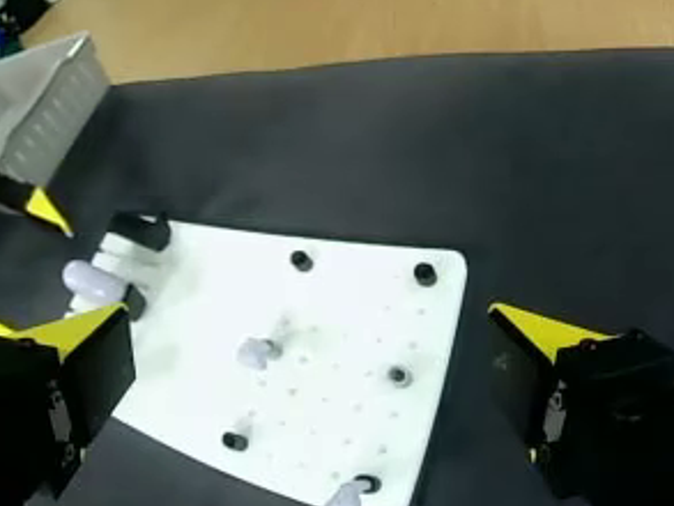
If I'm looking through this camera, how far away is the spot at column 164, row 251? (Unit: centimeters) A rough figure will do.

37

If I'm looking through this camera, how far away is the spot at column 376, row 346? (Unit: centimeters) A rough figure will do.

28

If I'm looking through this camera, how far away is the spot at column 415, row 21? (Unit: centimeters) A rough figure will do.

157

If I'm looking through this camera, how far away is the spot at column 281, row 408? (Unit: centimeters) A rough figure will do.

27

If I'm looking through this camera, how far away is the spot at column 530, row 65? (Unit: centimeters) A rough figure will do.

34

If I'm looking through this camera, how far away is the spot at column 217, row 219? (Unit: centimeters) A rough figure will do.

37

